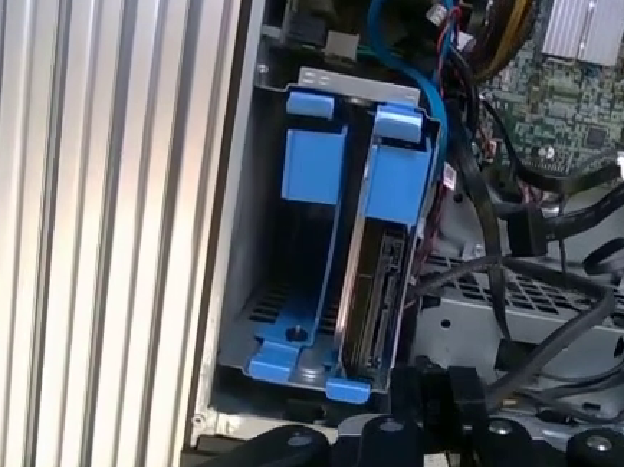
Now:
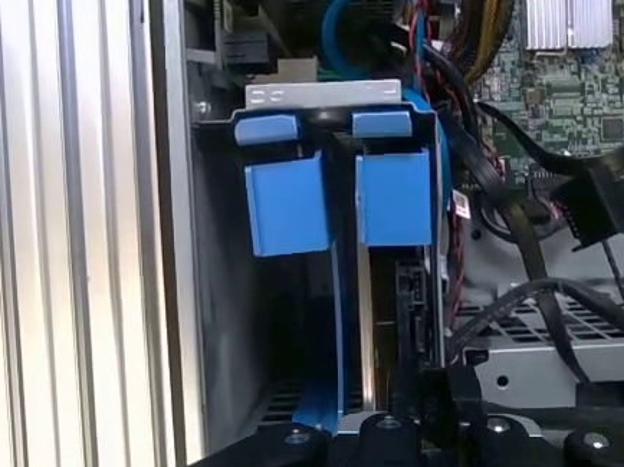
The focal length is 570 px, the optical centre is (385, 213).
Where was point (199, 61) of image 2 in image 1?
[267, 35]
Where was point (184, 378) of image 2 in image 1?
[213, 275]
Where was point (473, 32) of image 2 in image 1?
[494, 41]
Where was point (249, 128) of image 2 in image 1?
[297, 102]
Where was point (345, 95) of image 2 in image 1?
[375, 91]
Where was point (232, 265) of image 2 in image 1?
[257, 191]
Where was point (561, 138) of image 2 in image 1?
[550, 135]
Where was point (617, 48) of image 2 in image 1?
[619, 68]
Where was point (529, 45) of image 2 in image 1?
[544, 49]
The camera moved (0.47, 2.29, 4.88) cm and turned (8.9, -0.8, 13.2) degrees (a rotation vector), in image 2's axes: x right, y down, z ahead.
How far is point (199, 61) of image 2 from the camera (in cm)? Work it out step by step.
Same point in image 1: (267, 35)
Lens distortion: small
Without the rotation = (267, 35) rotated by (-8.9, 0.8, -13.2) degrees = (253, 157)
Parallax in y = 157 - 61 = 96 px
Pixels from centre = 157 - 213 = -56 px
Depth = (focal length · move down - pixels from centre · move ahead) / parallax = (570 · 2.29 - (-56) · 4.88) / 96 = (1305.3 - (-273.28)) / 96 = 1578.58 / 96 = 16.4 cm
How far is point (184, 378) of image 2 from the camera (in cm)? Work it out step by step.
Same point in image 1: (213, 275)
Lens distortion: small
Without the rotation = (213, 275) rotated by (-8.9, 0.8, -13.2) degrees = (245, 404)
Parallax in x = 245 - 184 = 61 px
Pixels from centre = 245 - 385 = -140 px
Depth = (focal length · move right - pixels from centre · move ahead) / parallax = (570 · 0.47 - (-140) · 4.88) / 61 = (267.9 - (-683.2)) / 61 = 951.1 / 61 = 15.6 cm
